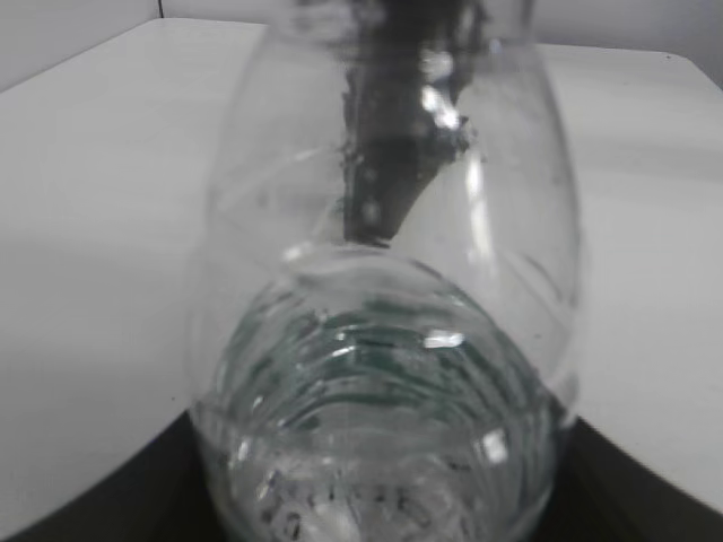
1. Depth to the surface at [192, 46], please. (in meters) No need to be exact.
Estimated at 0.57 meters.
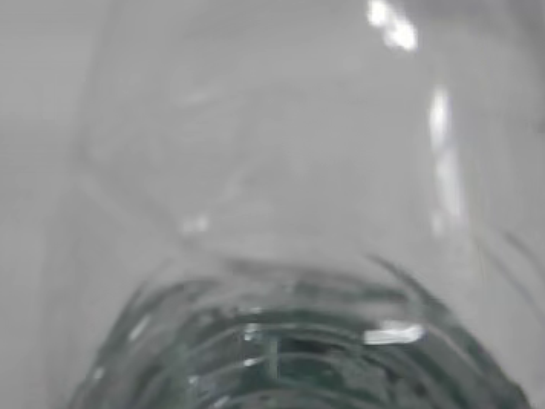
2. Depth to the bottle seen at [313, 273], please. (in meters) No need to be exact.
Estimated at 0.28 meters.
